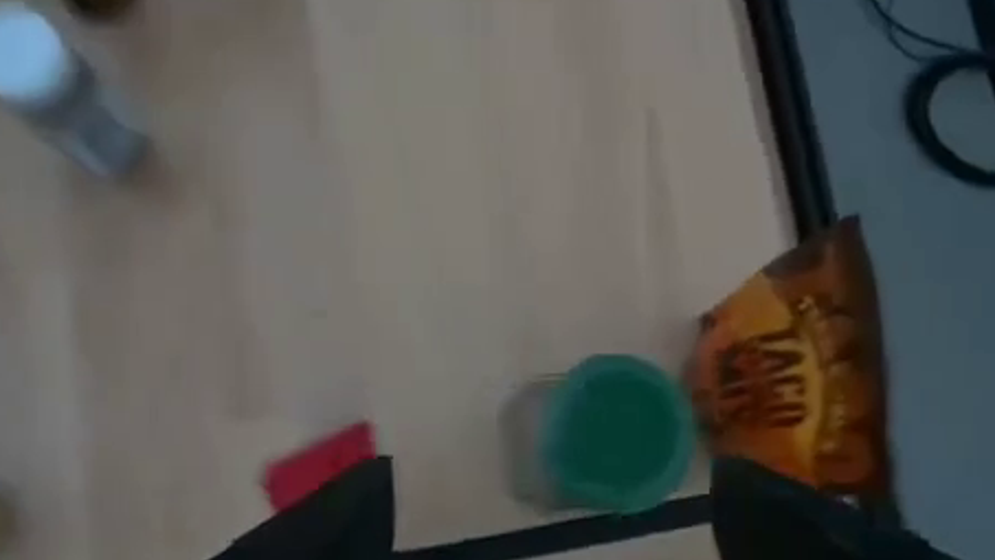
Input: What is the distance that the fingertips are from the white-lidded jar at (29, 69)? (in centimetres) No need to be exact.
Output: 37
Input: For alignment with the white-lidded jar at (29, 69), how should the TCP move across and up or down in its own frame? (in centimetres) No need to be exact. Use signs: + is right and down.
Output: -23, -7
